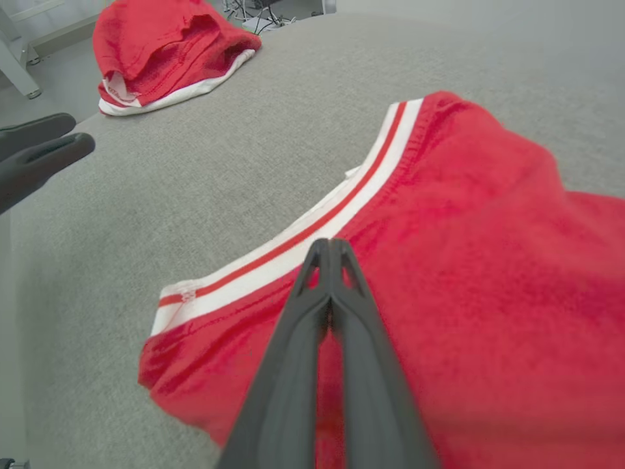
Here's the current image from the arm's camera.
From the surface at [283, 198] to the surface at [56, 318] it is 15.1 cm.
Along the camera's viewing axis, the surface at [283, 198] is 19.5 cm out.
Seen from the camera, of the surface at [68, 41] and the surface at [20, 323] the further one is the surface at [68, 41].
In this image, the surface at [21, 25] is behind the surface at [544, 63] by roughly 188.7 cm.
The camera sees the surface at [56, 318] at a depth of 19.2 cm.
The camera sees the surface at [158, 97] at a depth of 31.9 cm.
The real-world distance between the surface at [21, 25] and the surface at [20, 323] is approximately 302.6 cm.
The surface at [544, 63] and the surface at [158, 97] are 35.8 cm apart.
